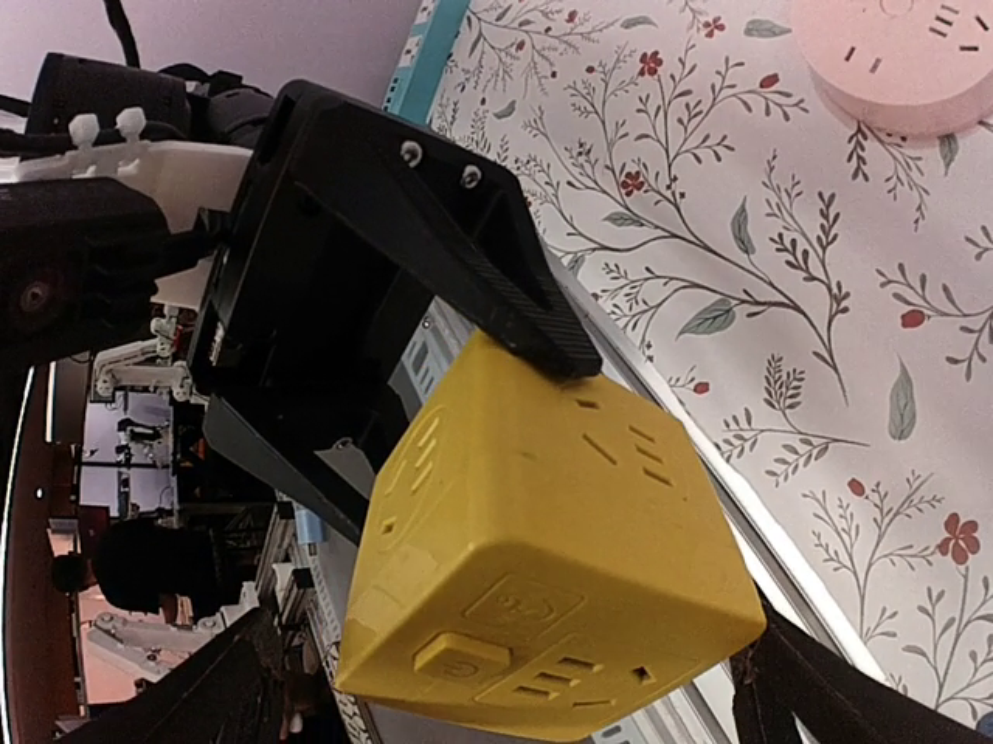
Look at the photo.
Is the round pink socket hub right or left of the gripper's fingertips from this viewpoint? Right.
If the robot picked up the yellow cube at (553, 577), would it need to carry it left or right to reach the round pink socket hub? Right.
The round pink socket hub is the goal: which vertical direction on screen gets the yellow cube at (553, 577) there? Up.
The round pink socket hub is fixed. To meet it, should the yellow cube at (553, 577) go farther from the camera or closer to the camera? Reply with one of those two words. Farther.
